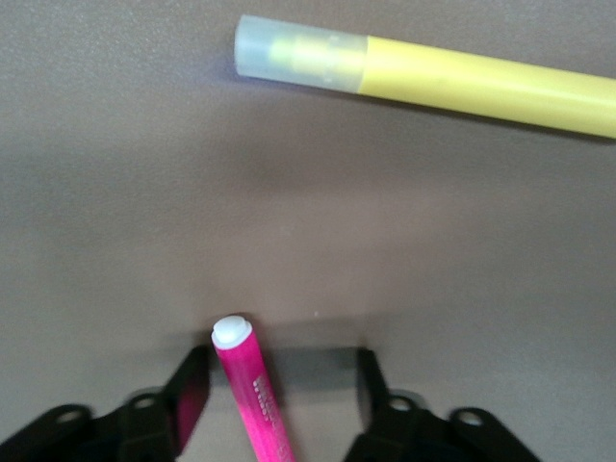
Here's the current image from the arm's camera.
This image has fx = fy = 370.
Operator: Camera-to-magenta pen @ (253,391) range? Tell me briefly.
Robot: 5.6 in or so.
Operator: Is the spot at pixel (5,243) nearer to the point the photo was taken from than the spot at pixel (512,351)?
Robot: Yep
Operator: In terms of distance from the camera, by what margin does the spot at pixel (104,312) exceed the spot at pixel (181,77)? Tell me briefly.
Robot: Close to 1.2 in.
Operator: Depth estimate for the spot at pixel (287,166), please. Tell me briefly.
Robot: Approximately 4.8 in.
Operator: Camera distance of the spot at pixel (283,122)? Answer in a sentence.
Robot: I'd estimate 4.6 in.
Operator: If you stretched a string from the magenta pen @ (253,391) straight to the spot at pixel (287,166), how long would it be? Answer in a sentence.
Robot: That's roughly 3.4 in.
